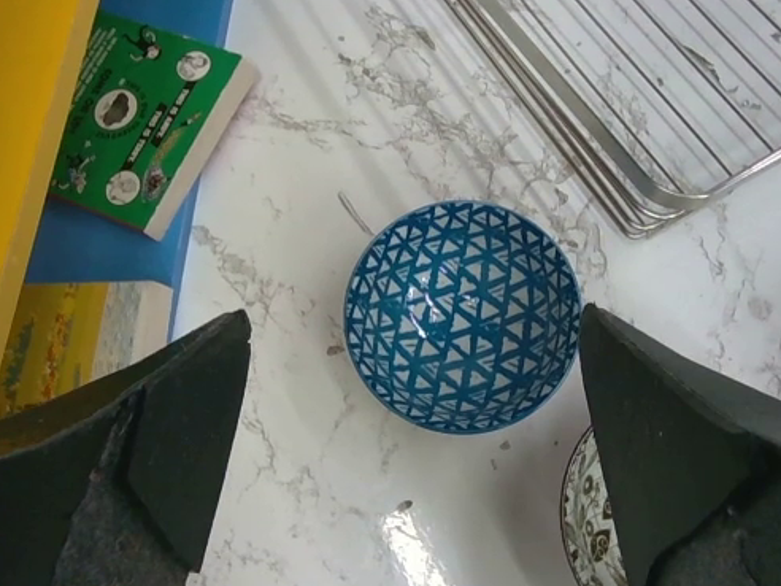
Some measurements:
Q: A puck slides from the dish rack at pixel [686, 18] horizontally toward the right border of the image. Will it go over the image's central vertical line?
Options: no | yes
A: no
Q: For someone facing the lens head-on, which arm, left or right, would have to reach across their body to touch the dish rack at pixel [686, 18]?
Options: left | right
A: right
